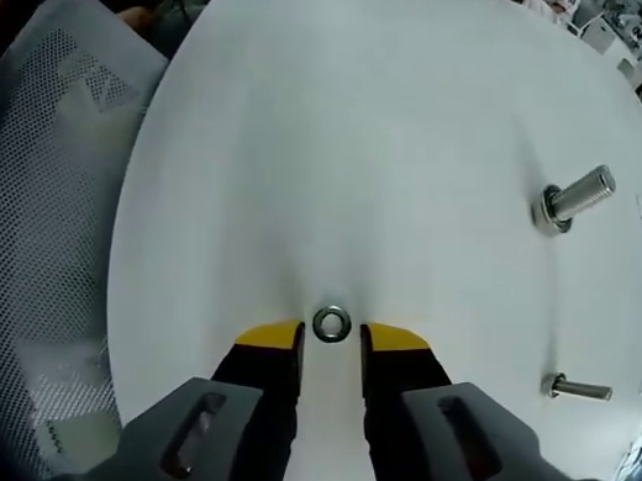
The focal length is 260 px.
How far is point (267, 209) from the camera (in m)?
0.142
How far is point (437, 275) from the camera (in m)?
0.128
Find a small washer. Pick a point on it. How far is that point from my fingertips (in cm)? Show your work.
Where the fingertips would meet: pixel (331, 330), depth ≈ 12.5 cm
Small washer: pixel (331, 323), depth ≈ 12.1 cm
Forward = object depth − fingertip depth = 12.1 − 12.5 = -0.4 cm
Right of the fingertips ≈ 0.0 cm
Down from the fingertips ≈ -0.6 cm
Total distance = √(forward² + right² + down²) = √((-0.4)² + 0.0² + (-0.6)²) = 0.7 cm
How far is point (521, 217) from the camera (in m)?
0.138
